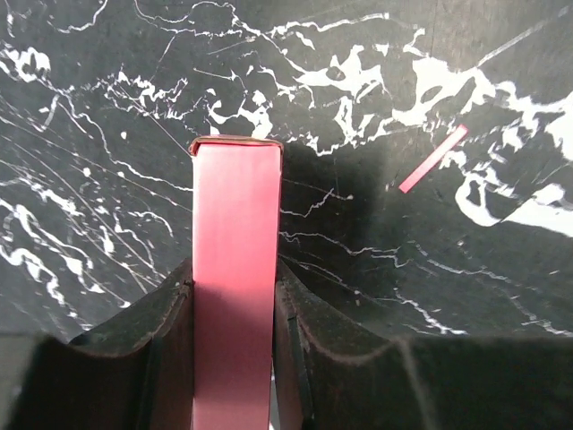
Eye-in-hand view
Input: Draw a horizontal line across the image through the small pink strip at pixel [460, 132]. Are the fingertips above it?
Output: no
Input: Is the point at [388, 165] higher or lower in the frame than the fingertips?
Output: higher
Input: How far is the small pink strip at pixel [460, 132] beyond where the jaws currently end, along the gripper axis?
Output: 4.6 centimeters
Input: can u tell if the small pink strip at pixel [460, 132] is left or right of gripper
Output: right
